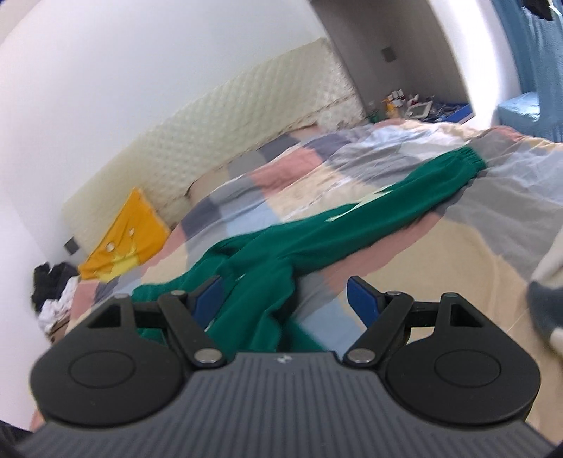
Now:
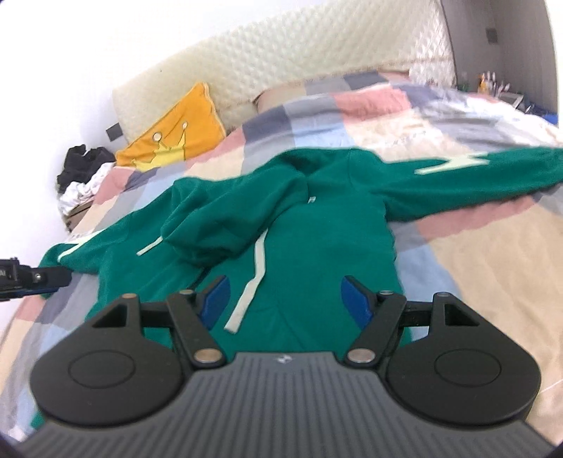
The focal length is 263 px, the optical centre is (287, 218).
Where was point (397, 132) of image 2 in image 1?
[312, 191]
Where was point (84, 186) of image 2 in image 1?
[58, 302]
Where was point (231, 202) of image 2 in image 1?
hidden
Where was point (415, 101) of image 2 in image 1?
[324, 155]
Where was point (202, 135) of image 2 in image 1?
[149, 238]
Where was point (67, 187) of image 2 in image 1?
[43, 306]
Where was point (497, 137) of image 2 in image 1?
[402, 162]
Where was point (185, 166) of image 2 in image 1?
[141, 271]
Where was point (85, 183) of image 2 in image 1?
[58, 299]
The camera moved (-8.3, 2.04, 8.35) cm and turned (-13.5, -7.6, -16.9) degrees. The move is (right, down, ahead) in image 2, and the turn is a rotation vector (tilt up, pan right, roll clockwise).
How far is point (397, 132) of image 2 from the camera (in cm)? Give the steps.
Same point in image 1: (312, 191)
Lens distortion: too large to triangulate
Depth by eye ≈ 67.5 cm
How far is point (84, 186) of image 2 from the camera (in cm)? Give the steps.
Same point in image 1: (58, 302)
Lens distortion: too large to triangulate
Depth by eye ≈ 111.8 cm
